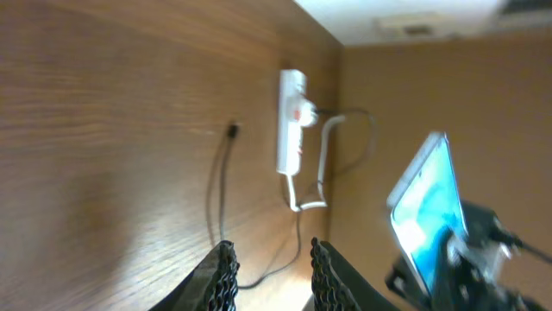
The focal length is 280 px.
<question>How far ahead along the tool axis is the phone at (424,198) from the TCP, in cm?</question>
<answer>8.3</answer>
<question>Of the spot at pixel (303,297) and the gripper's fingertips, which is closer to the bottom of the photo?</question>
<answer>the spot at pixel (303,297)</answer>
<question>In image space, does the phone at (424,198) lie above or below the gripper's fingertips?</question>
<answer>above</answer>
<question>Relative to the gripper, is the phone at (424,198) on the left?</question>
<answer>no</answer>
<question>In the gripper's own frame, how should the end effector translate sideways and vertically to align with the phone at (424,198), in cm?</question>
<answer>9.9 to the right / 3.4 down</answer>
